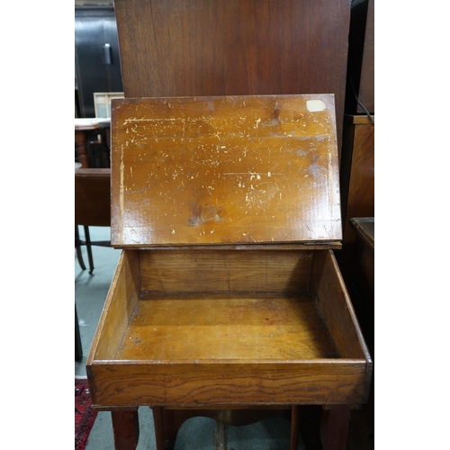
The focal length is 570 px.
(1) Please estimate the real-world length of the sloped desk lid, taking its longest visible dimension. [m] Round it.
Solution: 0.6
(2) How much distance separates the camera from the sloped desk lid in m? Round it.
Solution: 1.5
